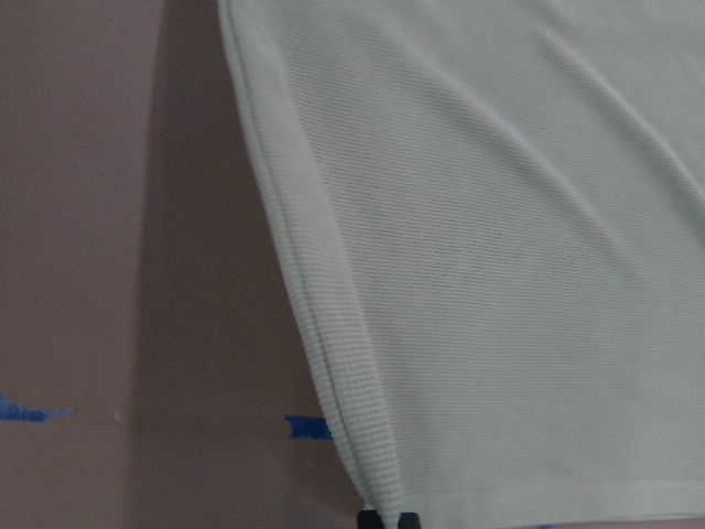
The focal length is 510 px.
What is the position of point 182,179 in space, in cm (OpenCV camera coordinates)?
(-7.4, -3.9, 22.3)

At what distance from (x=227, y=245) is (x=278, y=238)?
63mm

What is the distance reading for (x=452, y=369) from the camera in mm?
268

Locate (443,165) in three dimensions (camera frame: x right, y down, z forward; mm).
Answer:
(47, -53, 267)

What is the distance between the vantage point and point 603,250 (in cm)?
30.4

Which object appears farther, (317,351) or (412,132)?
(412,132)

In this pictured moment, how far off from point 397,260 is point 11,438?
0.18m

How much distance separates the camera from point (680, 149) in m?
0.33

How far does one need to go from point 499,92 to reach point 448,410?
0.17m

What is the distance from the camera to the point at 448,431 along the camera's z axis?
0.872ft

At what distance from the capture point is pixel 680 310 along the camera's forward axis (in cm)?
32.9

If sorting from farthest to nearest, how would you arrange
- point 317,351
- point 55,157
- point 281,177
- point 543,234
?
point 543,234 > point 55,157 > point 281,177 > point 317,351

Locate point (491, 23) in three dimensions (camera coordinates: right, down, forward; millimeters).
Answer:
(76, -133, 279)

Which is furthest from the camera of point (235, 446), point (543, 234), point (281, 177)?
point (543, 234)

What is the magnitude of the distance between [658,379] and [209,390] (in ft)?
0.89

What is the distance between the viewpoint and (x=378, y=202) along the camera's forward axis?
25.5 cm

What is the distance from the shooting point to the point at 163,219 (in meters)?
0.22

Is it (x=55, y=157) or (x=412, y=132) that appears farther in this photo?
(x=412, y=132)

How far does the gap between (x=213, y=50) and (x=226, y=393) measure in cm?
15.4

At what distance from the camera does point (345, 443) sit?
0.514ft

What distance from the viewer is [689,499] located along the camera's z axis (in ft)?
1.04

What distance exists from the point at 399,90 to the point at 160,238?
13.7cm

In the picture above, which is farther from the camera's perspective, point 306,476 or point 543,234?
point 543,234
